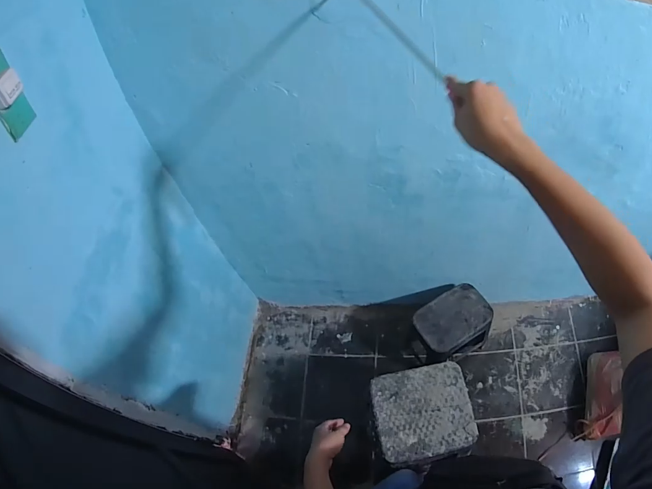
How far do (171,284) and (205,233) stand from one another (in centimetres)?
25.9

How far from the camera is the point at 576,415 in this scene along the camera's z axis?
119.2cm

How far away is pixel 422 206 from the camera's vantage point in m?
1.100

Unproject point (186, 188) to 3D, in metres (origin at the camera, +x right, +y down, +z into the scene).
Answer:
(-0.449, -0.167, 1.159)

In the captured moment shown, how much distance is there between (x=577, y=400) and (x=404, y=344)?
80.1 cm

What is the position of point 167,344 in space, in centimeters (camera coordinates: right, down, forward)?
(-49.2, 31.8, 107.9)

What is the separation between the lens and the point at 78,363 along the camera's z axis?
701 mm

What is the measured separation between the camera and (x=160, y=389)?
39.71 inches

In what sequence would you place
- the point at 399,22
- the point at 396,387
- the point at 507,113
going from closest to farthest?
the point at 507,113
the point at 399,22
the point at 396,387

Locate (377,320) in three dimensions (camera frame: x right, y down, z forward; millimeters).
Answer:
(222, 336, 1655)

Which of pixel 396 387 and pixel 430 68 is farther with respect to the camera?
pixel 396 387

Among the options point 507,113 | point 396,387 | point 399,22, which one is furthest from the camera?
point 396,387

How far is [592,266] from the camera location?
0.326 meters

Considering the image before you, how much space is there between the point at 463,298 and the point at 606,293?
1.032 m

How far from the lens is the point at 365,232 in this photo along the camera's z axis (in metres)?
1.226

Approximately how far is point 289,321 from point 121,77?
47.63 inches

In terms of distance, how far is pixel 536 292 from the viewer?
1449 millimetres

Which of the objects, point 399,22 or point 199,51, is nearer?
point 399,22

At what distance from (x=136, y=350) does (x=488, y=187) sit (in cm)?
108.7

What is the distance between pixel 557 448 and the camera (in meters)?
1.146

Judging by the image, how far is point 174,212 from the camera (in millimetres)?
1131

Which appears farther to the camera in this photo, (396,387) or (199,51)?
(396,387)

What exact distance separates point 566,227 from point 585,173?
74.4cm
